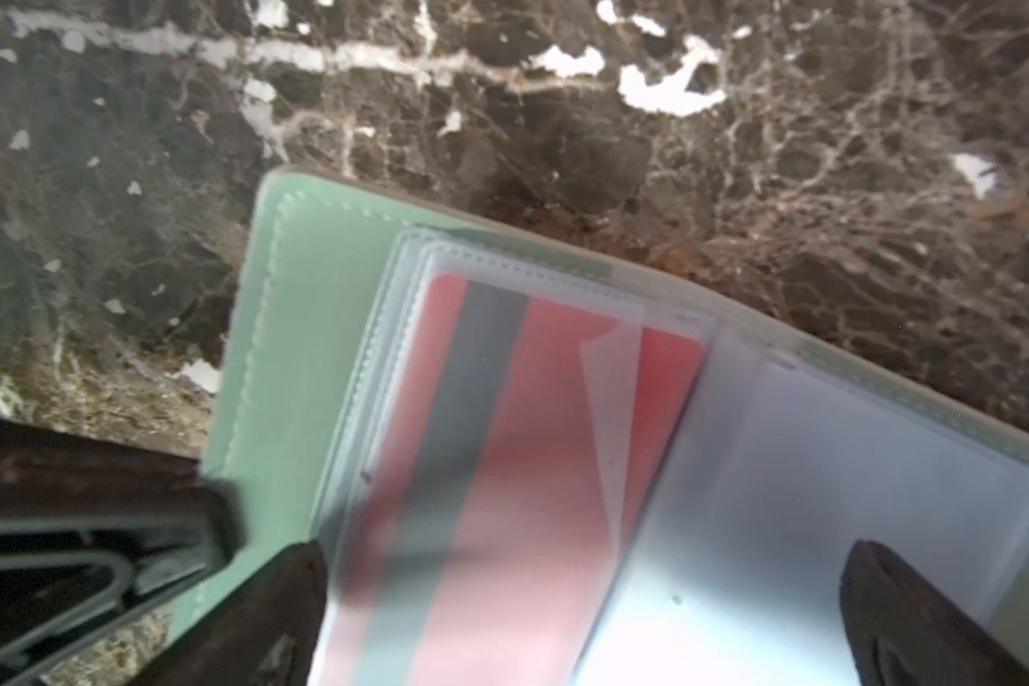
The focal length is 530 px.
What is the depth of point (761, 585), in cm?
10.1
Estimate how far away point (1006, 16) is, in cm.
9.1
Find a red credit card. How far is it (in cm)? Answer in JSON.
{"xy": [531, 506], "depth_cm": 9.5}
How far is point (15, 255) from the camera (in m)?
0.162
